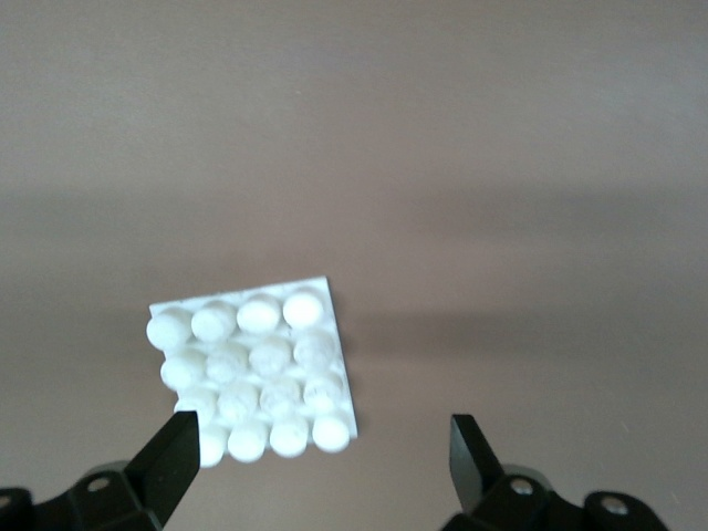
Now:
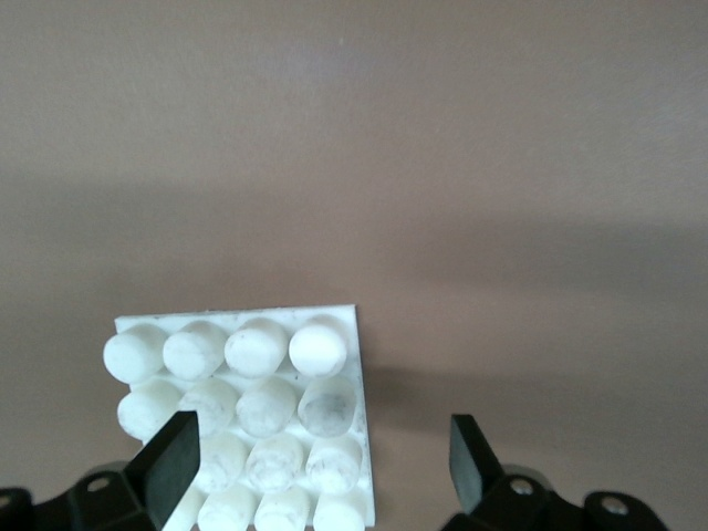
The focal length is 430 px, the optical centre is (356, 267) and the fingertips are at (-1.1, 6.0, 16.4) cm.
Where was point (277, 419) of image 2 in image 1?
[279, 363]
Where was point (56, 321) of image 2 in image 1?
[102, 312]
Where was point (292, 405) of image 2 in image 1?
[289, 352]
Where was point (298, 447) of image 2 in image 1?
[295, 384]
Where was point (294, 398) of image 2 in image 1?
[290, 347]
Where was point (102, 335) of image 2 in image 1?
[139, 320]
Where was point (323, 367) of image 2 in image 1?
[309, 322]
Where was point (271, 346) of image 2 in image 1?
[270, 312]
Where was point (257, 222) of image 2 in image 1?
[250, 224]
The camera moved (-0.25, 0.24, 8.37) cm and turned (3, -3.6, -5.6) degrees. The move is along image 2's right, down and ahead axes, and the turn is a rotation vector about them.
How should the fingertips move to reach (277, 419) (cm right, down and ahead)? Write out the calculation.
Same point in image 1: (279, 363)
Lens distortion: small
With the camera's turn undone = (279, 363) rotated by (-3, 3.6, 5.6) degrees = (296, 379)
Parallax in y = 379 - 419 = -40 px
Pixels from centre = 379 - 267 = 112 px
Depth = (focal length · move down - pixels from centre · move ahead) / parallax = (430 · 0.24 - 112 · 8.37) / (-40) = (103.2 - 937.44) / (-40) = -834.24 / (-40) = 20.9 cm
Right of the camera = (x - centre x) · depth / focal length = (277 - 356) · 20.9 / 430 = -3.8 cm
Down from the camera = (y - centre y) · depth / focal length = (419 - 267) · 20.9 / 430 = 7.4 cm
From the fingertips = (right, down, depth) - fingertips = (-3.8, 7.4, 20.9) - (-1.1, 6.0, 16.4) = (-2.7, 1.4, 4.5) cm
Would closing now pinch that exact spot? no
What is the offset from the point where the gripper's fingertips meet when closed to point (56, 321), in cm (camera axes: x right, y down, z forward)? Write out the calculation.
Same point in image 1: (102, 312)
Lens distortion: small
With the camera's turn undone = (102, 312) rotated by (-3, 3.6, 5.6) degrees = (132, 310)
Parallax in x = 132 - 56 = 76 px
Pixels from centre = 132 - 356 = -224 px
Depth = (focal length · move right - pixels from centre · move ahead) / parallax = (430 · (-0.25) - (-224) · 8.37) / 76 = (-107.5 - (-1874.88)) / 76 = 1767.38 / 76 = 23.3 cm
Right of the camera ≈ -16.5 cm
Down from the camera ≈ 3.0 cm
From the fingertips = (right, down, depth) - fingertips = (-16.5, 3.0, 23.3) - (-1.1, 6.0, 16.4) = (-15.4, -3.0, 6.9) cm
Would closing now pinch that exact spot? no
